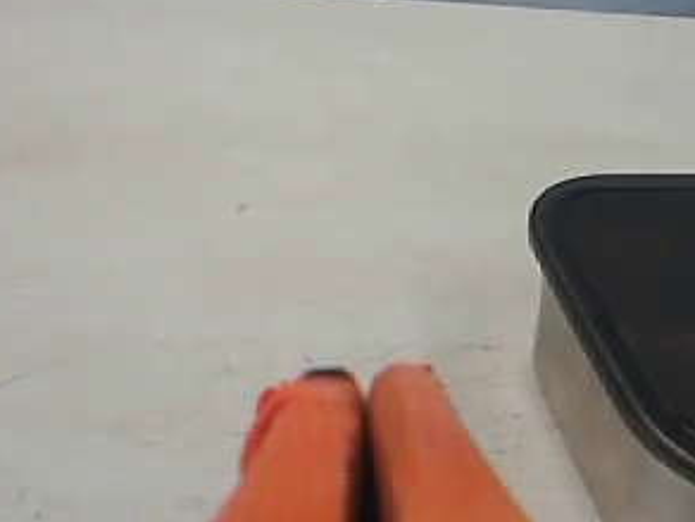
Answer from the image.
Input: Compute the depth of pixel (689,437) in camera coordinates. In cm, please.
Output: 30.5 centimetres
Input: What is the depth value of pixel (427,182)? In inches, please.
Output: 19.9 inches
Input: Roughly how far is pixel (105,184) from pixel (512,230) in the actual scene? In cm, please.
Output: 16.7 centimetres
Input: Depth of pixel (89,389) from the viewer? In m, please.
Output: 0.379 metres
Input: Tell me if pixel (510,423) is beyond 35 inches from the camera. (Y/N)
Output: N
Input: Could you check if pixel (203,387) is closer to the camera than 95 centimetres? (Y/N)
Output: Y
